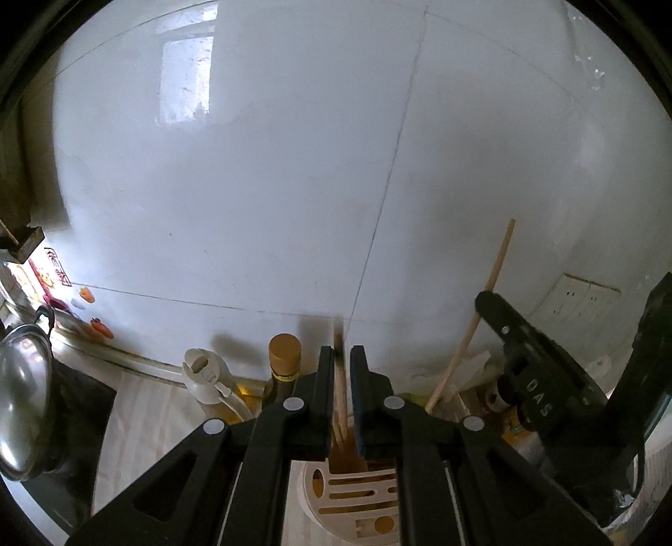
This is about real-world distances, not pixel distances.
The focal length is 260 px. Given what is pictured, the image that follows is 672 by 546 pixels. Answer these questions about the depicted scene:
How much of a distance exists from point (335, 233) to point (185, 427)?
394 millimetres

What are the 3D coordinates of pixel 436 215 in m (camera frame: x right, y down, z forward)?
(0.080, -0.053, 0.180)

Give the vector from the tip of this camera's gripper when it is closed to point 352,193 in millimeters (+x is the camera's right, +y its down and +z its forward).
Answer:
(15, -99, 42)

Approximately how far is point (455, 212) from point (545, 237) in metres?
0.110

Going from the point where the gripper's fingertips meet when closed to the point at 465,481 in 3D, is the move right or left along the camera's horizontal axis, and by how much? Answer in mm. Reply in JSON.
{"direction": "right", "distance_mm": 34}

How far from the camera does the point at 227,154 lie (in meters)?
0.151

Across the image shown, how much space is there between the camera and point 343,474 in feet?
0.598

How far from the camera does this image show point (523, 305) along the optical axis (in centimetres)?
24.6

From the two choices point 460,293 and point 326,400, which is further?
point 460,293

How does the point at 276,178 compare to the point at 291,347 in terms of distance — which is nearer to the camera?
the point at 276,178

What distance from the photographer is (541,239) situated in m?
0.183

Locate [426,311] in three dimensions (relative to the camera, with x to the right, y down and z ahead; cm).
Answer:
(9.9, 2.8, 25.6)

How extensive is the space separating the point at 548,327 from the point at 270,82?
42.6 cm

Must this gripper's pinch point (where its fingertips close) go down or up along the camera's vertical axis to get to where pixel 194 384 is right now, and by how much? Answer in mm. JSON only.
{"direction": "down", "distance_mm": 80}

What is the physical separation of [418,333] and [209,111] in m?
0.292

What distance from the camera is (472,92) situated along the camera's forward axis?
111 millimetres

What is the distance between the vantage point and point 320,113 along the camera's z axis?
0.435 feet

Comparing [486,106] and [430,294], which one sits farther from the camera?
[430,294]

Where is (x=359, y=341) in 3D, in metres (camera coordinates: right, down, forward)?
(0.033, 0.066, 0.294)

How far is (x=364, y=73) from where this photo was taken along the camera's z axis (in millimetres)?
113

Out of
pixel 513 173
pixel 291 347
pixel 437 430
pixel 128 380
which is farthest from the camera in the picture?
pixel 128 380

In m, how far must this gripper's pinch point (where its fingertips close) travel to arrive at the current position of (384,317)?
0.145

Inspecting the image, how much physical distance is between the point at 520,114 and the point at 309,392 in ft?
0.694

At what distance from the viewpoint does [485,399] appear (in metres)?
0.337

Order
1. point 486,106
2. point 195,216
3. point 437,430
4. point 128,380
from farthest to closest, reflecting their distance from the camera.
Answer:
point 128,380
point 195,216
point 486,106
point 437,430

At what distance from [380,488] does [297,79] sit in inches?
12.43

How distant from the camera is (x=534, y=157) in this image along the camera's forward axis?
0.132 m
